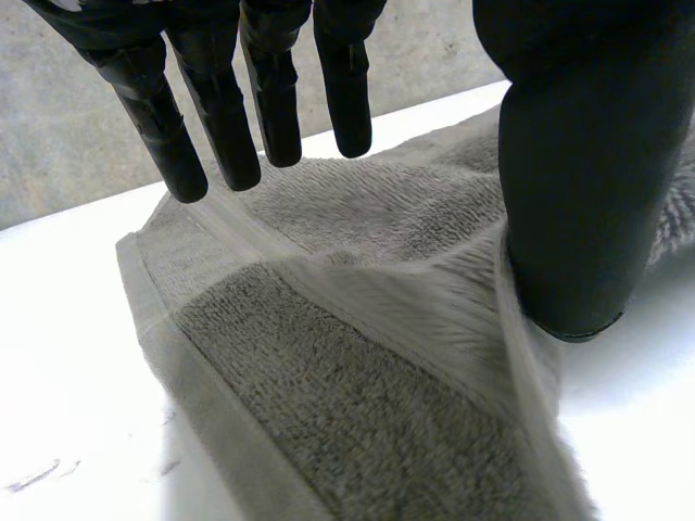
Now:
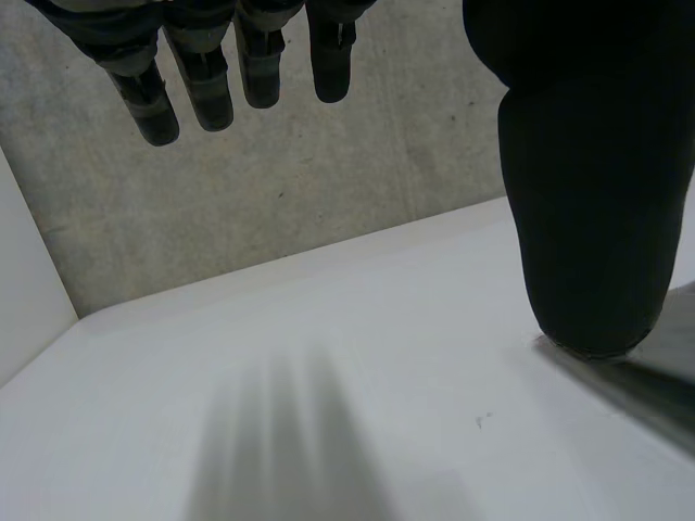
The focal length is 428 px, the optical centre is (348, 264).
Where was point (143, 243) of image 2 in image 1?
[44, 153]
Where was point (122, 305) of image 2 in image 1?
[28, 223]
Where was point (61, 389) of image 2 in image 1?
out of view
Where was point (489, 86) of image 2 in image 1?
out of view
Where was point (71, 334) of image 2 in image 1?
out of view
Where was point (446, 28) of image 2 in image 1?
out of view
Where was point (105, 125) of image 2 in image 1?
out of view
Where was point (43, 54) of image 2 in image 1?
out of view
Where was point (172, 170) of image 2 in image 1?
[66, 67]
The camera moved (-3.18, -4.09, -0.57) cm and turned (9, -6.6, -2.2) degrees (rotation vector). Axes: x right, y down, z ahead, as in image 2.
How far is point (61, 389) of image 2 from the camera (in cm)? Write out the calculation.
Same point in image 1: out of view, so can't triangulate
Depth by eye: about 41.2 cm
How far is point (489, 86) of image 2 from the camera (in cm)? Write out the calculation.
Same point in image 1: out of view, so can't triangulate
Depth by eye: about 70.9 cm
